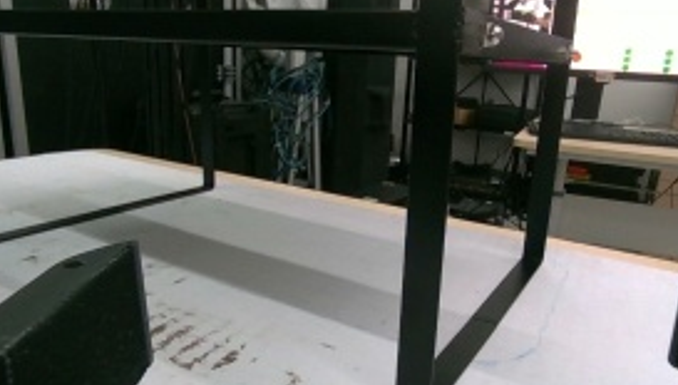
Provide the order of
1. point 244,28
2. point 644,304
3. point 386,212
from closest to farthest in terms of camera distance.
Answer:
point 244,28 → point 644,304 → point 386,212

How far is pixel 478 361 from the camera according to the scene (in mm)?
245

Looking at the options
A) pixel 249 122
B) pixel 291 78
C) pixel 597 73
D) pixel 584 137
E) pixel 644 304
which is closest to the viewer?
pixel 644 304

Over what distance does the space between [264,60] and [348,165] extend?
538 mm

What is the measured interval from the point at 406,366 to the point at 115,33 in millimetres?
204

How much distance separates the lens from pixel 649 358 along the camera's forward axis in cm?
25.2

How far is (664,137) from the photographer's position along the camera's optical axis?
1.297 meters

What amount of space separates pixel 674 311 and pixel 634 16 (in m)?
1.337

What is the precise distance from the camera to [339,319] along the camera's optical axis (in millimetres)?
281

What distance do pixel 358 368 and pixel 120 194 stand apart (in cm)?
34.2

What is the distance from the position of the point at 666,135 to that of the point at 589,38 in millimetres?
331

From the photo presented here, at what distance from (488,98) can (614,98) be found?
2.083ft

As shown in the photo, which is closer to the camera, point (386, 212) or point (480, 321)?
point (480, 321)

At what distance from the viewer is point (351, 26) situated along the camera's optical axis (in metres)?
0.198

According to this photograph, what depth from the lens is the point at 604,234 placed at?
163.0 centimetres

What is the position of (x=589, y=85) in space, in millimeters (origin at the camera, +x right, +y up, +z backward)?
(733, 311, -1569)

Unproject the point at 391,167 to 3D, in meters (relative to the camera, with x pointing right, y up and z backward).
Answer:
(0.243, 0.113, -2.513)

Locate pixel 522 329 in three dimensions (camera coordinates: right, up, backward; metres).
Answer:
(0.097, -0.072, -0.278)

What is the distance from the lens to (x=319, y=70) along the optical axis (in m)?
2.192

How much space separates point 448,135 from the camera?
17.9 cm

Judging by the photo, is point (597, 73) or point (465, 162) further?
point (465, 162)

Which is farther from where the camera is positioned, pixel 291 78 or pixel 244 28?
pixel 291 78

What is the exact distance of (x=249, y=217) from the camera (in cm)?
44.8
